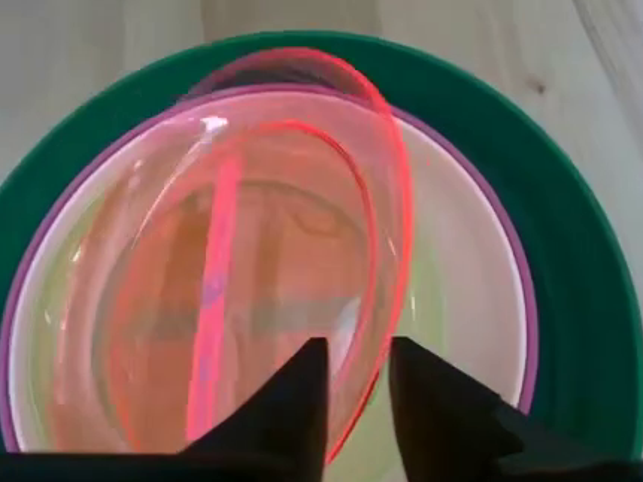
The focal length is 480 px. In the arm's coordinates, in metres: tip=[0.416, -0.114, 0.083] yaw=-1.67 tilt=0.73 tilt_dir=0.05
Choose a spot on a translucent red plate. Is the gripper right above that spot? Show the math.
Translucent red plate: pixel (264, 252)
Going straight down, the gripper lands at: (368, 397)
Offset right in the picture ≈ -0.038 m
Offset up in the picture ≈ 0.055 m
Picture right, in the arm's axes = (cos(yaw), sin(yaw)) = (cos(-1.67), sin(-1.67)) = (-0.099, -0.995)
Picture up, in the arm's axes = (-sin(yaw), cos(yaw)) = (0.995, -0.099)
Move = offset right · picture right + offset up · picture up = -0.038 · (-0.099, -0.995) + 0.055 · (0.995, -0.099) = (0.058, 0.032) m
New position = tip + move = (0.416, -0.114) + (0.058, 0.032) = (0.474, -0.082) m
Distance to move = √(0.058² + 0.032²) = 0.066 m
Lined up (within 0.02 m)? 0.066 ≥ 0.02, so no
